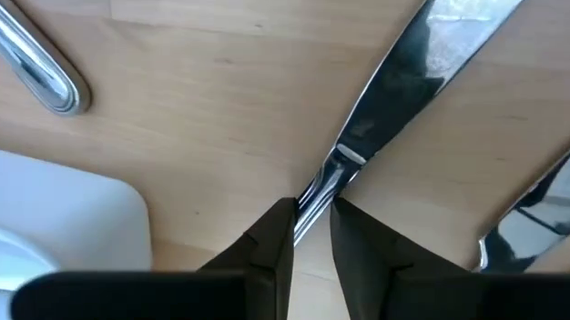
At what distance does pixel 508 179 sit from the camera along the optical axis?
8.9cm

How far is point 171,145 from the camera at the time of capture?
0.352 ft

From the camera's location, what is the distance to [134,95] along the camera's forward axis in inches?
3.98

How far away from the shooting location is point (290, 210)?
0.294 ft

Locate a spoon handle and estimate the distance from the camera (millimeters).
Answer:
[41, 71], 101 millimeters

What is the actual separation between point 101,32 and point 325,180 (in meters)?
0.087

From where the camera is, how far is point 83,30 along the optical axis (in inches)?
3.71

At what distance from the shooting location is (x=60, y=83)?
10.2 centimetres

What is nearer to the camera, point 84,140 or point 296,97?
point 296,97

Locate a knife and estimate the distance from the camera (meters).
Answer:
[423, 60], 0.079 meters

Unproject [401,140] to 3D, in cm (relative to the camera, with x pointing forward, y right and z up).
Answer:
(9.0, 3.5, 0.6)

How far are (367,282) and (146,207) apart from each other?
93 millimetres

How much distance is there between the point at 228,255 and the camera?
0.207 ft

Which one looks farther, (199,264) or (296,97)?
(199,264)

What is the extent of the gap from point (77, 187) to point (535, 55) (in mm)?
150

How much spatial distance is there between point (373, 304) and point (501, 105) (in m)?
0.063

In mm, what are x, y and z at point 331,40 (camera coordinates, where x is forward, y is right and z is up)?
(81, 13, 33)

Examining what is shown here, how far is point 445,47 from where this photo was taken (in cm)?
7.6
